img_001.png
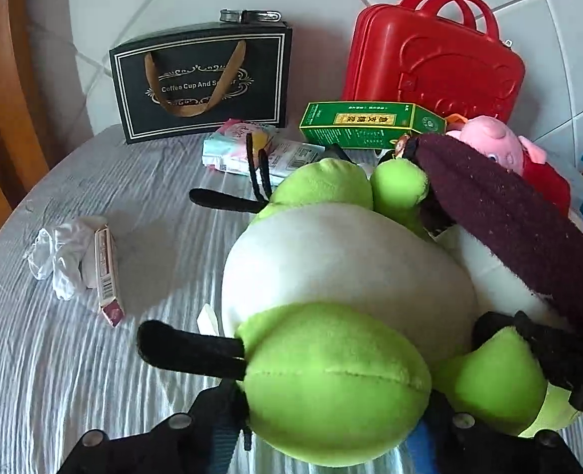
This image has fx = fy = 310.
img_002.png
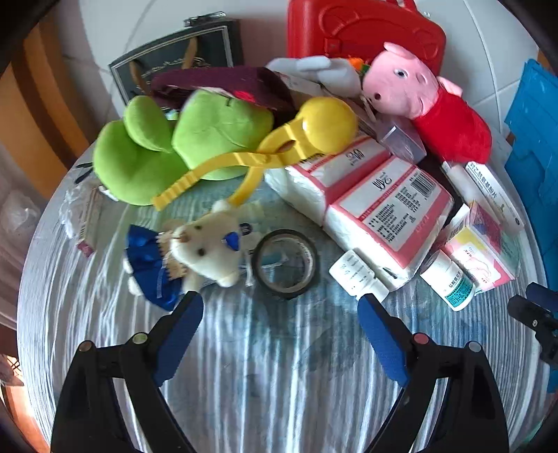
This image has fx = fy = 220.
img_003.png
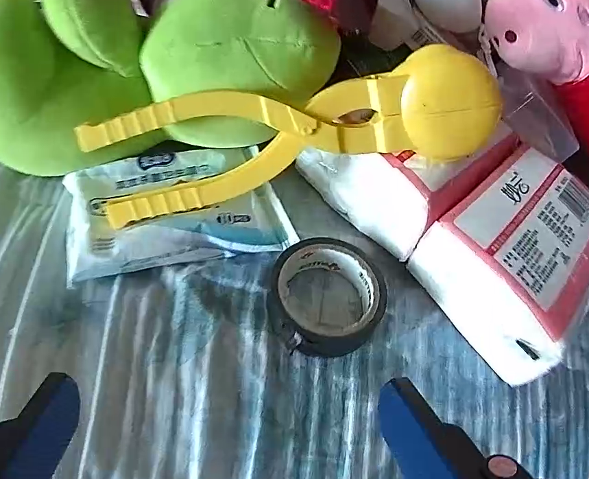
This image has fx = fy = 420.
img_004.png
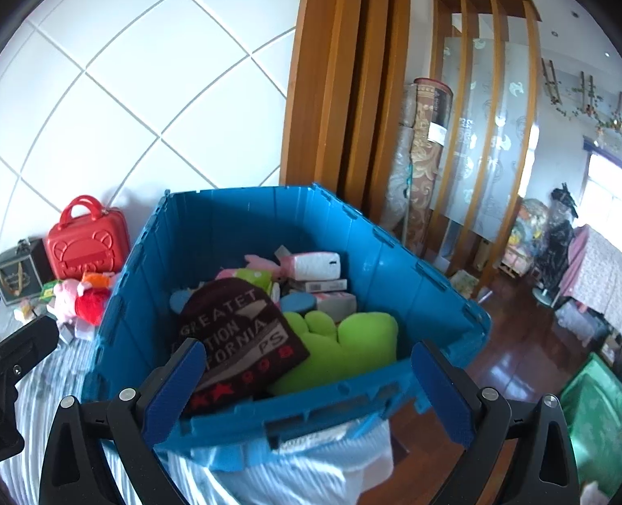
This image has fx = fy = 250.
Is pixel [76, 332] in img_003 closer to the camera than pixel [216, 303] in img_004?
Yes.

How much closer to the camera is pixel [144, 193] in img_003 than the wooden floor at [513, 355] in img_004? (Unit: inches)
54.4 in.

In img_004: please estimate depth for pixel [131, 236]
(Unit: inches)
28.7 in.

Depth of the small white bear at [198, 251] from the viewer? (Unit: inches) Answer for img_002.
5.4 in.

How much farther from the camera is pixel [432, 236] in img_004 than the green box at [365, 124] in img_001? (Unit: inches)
39.4 in.

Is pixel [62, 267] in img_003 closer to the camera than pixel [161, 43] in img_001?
Yes.

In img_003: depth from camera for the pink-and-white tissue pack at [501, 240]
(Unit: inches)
7.0 in.

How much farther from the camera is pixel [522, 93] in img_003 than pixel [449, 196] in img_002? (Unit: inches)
3.0 in.

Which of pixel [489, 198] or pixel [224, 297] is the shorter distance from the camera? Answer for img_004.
Pixel [224, 297].

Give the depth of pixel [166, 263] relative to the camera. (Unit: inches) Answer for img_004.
15.5 in.

